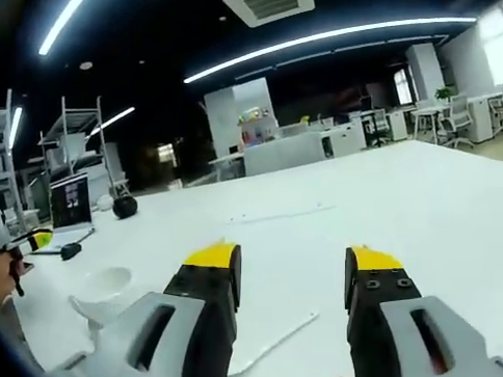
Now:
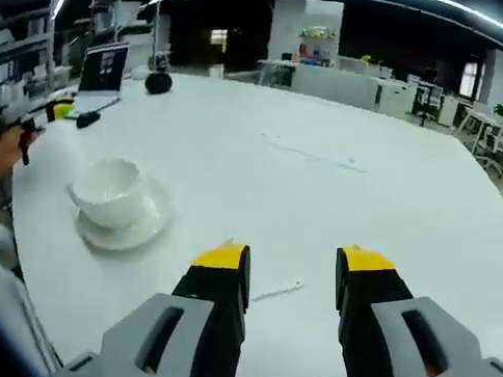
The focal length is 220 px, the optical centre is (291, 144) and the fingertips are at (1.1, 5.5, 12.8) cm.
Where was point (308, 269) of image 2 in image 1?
[315, 300]
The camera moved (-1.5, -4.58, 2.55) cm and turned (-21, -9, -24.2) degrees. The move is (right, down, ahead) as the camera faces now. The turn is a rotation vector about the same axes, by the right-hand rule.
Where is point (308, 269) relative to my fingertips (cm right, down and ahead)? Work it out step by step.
Same point in image 1: (315, 300)
Lens distortion: too large to triangulate
Estimated depth: about 22.4 cm
Right of the camera: about 1.9 cm
Down from the camera: about 14.5 cm
From the fingertips = (right, down, depth) - fingertips = (1.9, 14.5, 22.4) - (1.1, 5.5, 12.8) = (0.8, 9.0, 9.6) cm
Between the fingers? no
